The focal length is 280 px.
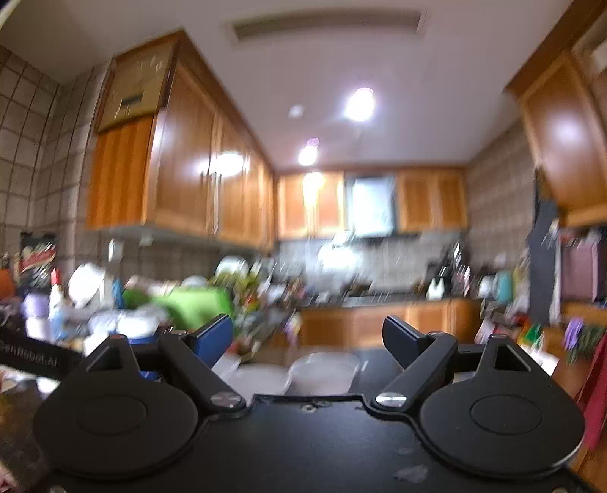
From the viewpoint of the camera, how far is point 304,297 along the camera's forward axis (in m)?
3.038

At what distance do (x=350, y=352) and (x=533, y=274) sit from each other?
1.244 metres

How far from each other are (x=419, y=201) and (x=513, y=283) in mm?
1447

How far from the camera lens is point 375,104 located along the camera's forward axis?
1851 millimetres

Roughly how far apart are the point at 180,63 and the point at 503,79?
6.261ft

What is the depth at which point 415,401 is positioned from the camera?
54 mm

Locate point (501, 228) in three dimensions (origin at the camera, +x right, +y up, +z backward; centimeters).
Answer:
(180.2, 20.0, -223.2)

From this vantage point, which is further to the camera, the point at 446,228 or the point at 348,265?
the point at 348,265

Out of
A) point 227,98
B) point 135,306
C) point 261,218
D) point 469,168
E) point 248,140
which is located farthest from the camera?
point 469,168

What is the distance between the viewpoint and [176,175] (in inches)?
43.94

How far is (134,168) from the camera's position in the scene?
2.989 ft

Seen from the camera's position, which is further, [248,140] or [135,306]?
[248,140]

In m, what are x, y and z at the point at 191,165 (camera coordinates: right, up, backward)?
(-0.576, 0.405, -1.250)

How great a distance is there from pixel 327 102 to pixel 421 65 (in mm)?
733

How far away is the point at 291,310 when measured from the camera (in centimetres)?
264.4

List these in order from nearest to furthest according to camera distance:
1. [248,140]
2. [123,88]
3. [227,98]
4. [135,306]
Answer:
1. [135,306]
2. [123,88]
3. [227,98]
4. [248,140]

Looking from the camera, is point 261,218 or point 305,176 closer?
point 261,218

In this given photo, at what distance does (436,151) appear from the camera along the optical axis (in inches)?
104.12

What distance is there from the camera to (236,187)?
6.217 feet

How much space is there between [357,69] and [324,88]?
0.291 m

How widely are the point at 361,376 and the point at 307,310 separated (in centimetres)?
220.2

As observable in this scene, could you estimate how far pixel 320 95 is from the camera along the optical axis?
68.52 inches

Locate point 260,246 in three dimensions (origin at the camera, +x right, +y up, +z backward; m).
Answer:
(-0.447, 0.028, -2.512)
